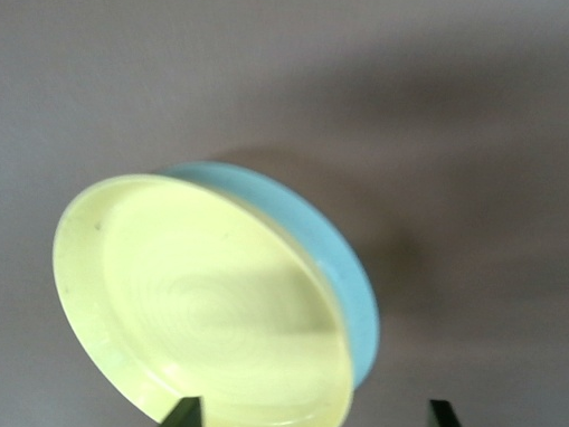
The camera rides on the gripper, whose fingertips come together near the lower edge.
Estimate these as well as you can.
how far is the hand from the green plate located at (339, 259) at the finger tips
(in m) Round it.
0.07 metres from the fingertips.

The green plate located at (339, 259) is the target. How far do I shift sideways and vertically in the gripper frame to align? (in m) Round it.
It's 0.01 metres right and 0.05 metres up.

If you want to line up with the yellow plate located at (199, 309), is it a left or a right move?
The yellow plate located at (199, 309)? left.

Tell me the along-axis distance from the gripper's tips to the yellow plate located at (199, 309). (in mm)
Approximately 86 millimetres.

